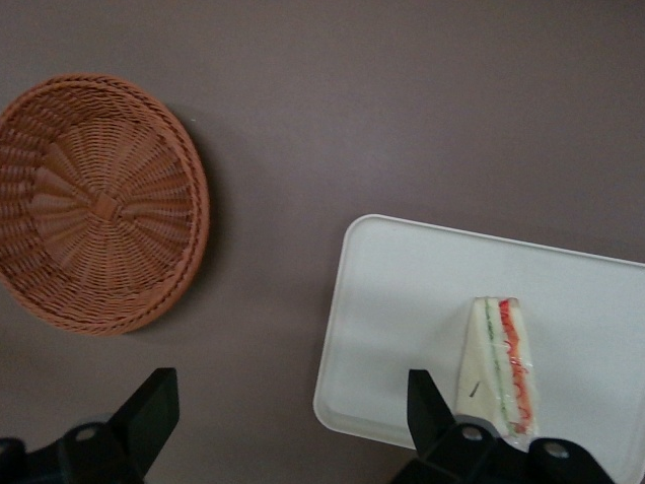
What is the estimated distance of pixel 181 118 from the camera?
1.560 feet

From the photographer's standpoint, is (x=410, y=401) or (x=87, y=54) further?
(x=87, y=54)

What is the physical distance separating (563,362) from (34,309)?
2.024 ft

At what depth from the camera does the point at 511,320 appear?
42.0 centimetres

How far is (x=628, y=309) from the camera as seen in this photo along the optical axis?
427 millimetres

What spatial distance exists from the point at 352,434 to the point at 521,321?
0.239 metres

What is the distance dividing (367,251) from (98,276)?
1.106 ft

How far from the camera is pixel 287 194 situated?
46.7cm

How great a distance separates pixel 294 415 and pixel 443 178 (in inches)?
13.32

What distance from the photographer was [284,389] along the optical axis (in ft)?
1.594

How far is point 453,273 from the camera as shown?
0.448 m

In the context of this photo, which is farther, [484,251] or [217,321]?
[217,321]

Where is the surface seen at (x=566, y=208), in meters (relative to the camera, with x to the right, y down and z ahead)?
(0.268, -0.037, 0.429)

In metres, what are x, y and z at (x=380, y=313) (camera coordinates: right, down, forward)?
(0.069, 0.084, 0.463)

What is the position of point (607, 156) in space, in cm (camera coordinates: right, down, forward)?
(30.7, -9.1, 41.9)

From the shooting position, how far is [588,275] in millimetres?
430

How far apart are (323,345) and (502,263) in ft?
0.752

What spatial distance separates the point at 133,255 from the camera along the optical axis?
48.5cm

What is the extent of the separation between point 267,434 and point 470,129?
440 mm

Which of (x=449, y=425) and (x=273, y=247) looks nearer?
(x=449, y=425)

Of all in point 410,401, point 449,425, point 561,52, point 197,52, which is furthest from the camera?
point 197,52

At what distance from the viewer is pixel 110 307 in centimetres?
47.6

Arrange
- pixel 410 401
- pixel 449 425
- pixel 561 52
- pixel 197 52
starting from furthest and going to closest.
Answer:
pixel 197 52 → pixel 561 52 → pixel 410 401 → pixel 449 425
